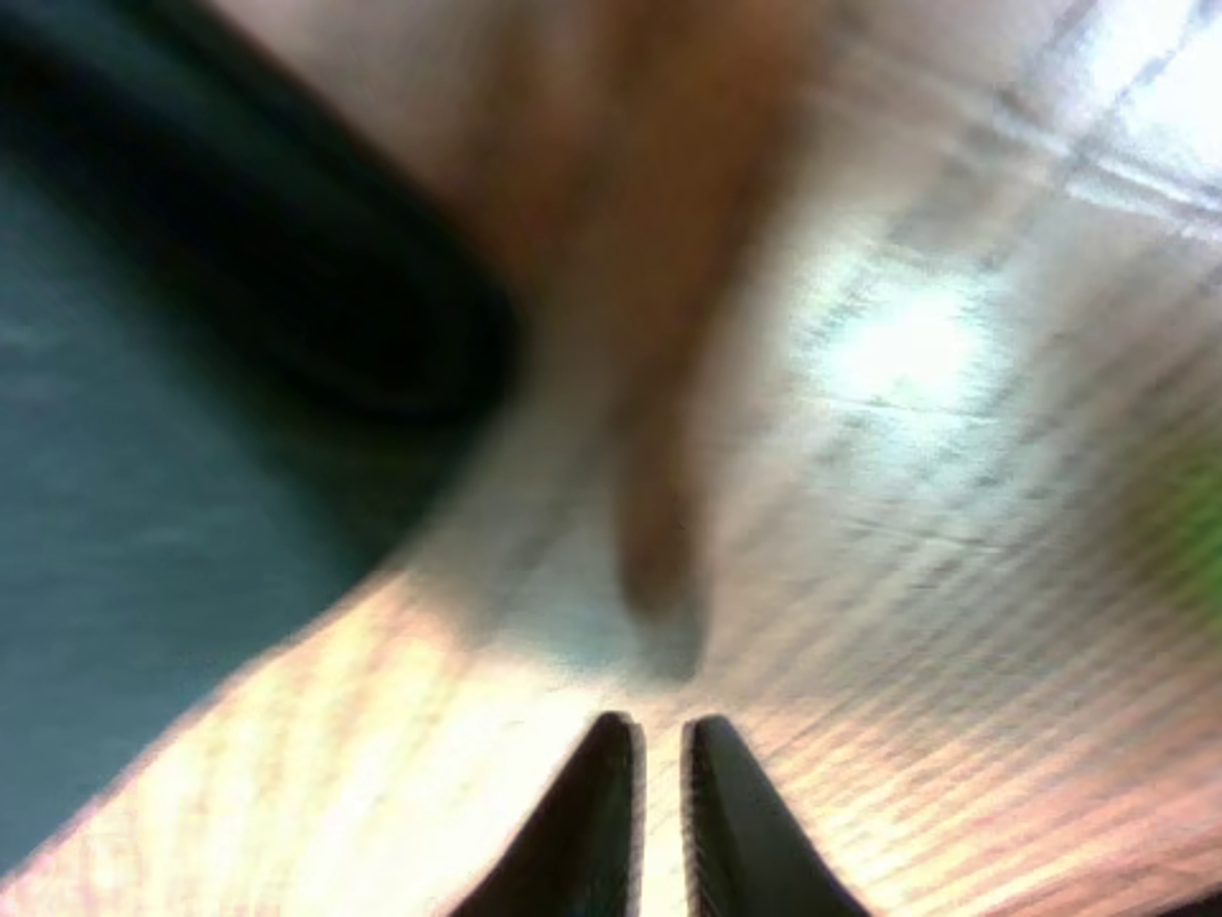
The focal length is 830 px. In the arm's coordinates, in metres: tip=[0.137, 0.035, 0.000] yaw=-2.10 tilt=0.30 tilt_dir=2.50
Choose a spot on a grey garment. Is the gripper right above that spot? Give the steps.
Grey garment: at (120, 508)
Spot straight below the gripper: (661, 674)
Gap right in the image ≈ -0.056 m
Gap up in the image ≈ 0.030 m
Image right, in the arm's axes = (cos(yaw), sin(yaw)) = (cos(-2.10), sin(-2.10)) = (-0.505, -0.863)
Image up, in the arm's axes = (-sin(yaw), cos(yaw)) = (0.863, -0.505)
Move = gap right × image right + gap up × image up = -0.056 × (-0.505, -0.863) + 0.030 × (0.863, -0.505) = (0.054, 0.033) m
Goal = tip + move = (0.137, 0.035) + (0.054, 0.033) = (0.191, 0.068) m
Distance to move = √(0.054² + 0.033²) = 0.063 m
Lined up (within 0.02 m)? 0.063 ≥ 0.02, so no
